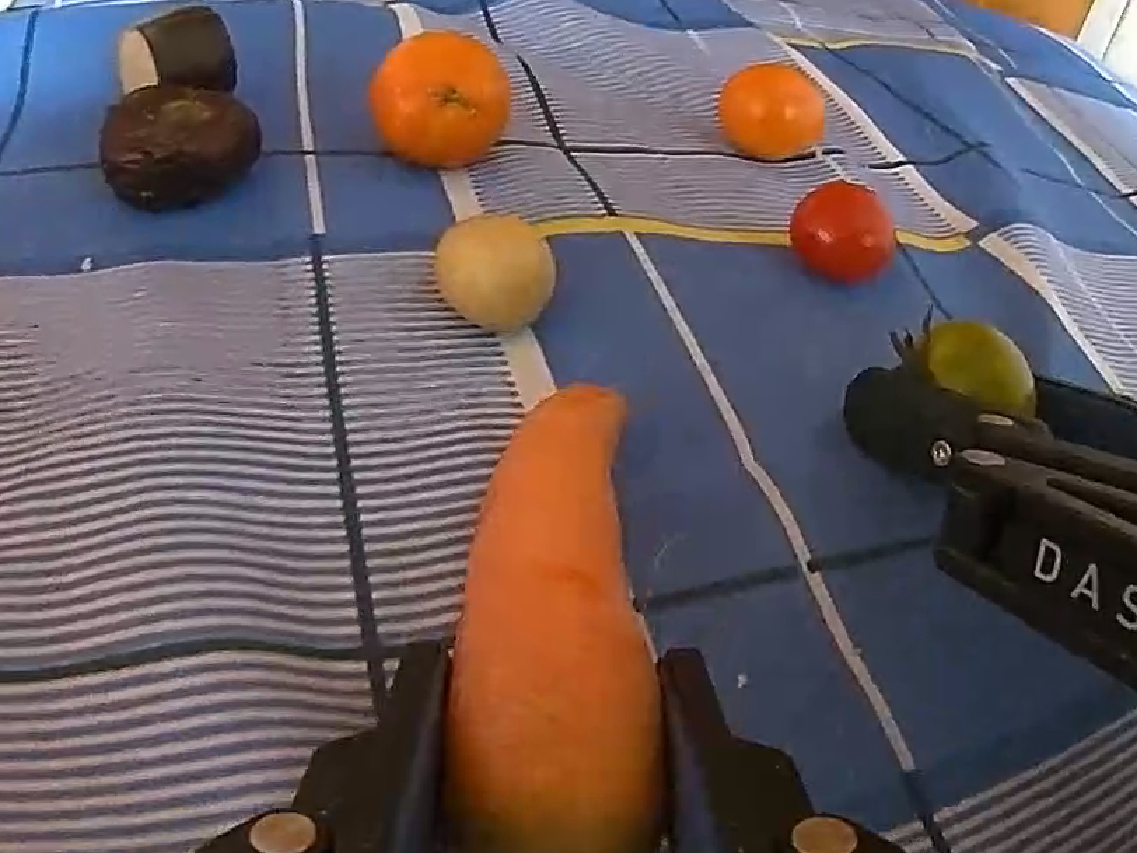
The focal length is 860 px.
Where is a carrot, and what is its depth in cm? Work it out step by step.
Pixel: (550, 698)
Endpoints: (449, 698), (659, 693)
Apparent size = √((659 − 449)² + (698 − 693)²) = 210 px
Real size ≈ 2.7 cm
Depth = focal length × real size ÷ apparent size = 860 × 2.7 ÷ 210 = 11.1 cm
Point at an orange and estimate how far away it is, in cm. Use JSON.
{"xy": [441, 86], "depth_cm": 21.2}
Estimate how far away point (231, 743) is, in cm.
11.3
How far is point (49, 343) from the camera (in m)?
0.161
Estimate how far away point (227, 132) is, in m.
0.199
